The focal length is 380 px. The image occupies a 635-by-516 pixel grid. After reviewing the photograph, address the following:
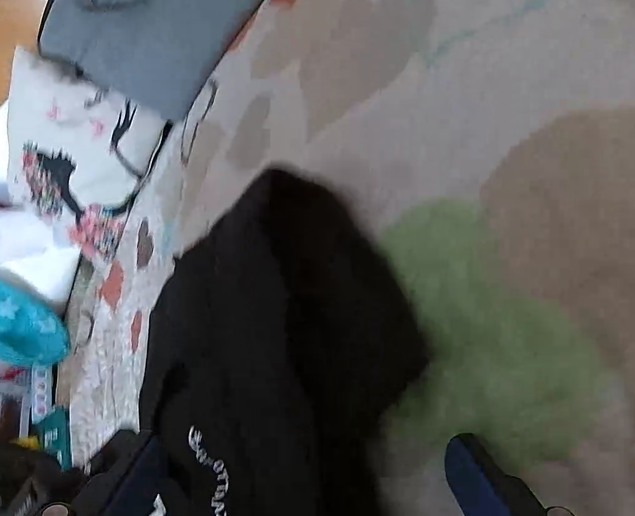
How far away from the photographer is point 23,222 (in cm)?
69.6

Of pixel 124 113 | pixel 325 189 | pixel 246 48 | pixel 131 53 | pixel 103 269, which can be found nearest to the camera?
pixel 325 189

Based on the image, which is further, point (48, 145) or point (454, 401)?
point (48, 145)

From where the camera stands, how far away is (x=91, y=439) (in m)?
0.530

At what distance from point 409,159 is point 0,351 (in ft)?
2.997

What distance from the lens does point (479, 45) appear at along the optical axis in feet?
0.441

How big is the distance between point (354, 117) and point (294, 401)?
5.53 inches

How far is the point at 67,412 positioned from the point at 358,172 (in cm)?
75.3

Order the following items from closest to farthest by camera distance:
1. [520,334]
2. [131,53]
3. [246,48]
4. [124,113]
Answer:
[520,334] → [246,48] → [131,53] → [124,113]

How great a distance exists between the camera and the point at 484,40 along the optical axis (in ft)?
0.436

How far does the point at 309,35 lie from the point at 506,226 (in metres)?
0.220

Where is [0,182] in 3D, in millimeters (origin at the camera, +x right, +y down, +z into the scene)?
(-794, -241, 719)

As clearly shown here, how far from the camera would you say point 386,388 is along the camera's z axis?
4.69 inches

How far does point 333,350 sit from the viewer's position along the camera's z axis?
127mm

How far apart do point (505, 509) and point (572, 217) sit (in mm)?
80

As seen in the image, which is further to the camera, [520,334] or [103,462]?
[103,462]

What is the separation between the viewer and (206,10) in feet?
1.203

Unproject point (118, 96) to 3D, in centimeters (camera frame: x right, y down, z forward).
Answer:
(-27.7, -24.6, 46.4)

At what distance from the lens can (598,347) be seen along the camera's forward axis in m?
0.079

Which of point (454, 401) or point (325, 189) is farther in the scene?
point (325, 189)

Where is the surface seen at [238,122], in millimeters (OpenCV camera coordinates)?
(-65, -117, 308)

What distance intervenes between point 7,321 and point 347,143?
0.863 meters

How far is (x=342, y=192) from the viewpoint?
17.8 centimetres
